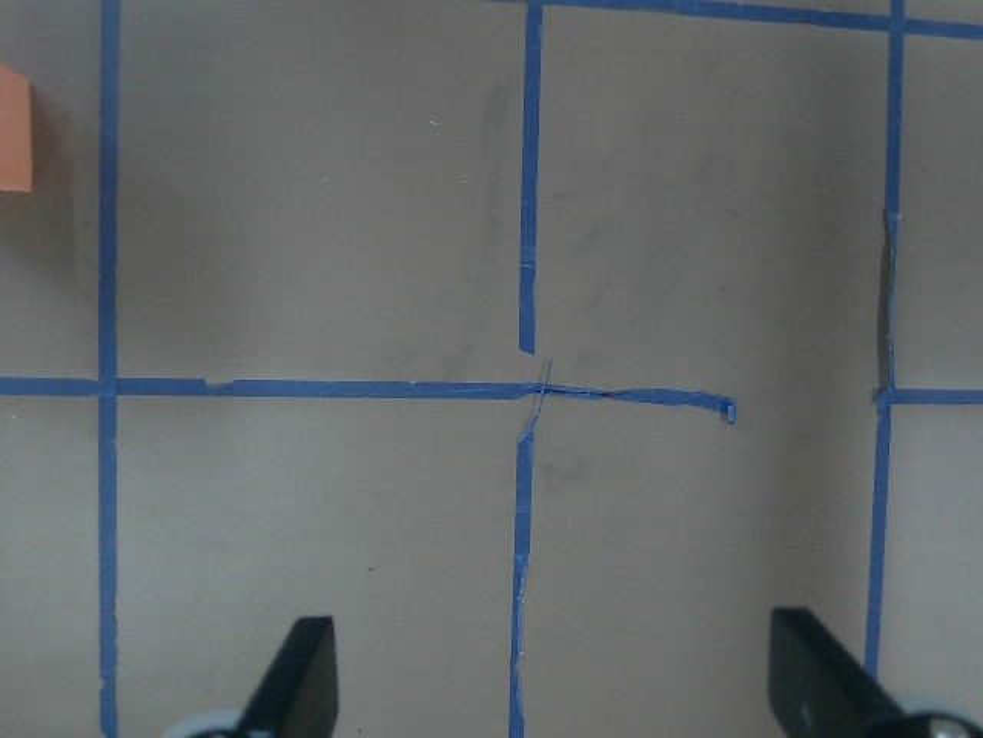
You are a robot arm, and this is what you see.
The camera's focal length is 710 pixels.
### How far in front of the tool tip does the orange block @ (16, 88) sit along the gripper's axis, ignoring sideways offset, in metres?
0.243 m.

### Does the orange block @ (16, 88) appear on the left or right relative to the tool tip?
Left.

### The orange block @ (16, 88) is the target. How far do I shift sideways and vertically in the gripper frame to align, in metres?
Left 0.275 m, then up 0.187 m.

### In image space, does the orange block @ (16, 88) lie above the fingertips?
Yes.

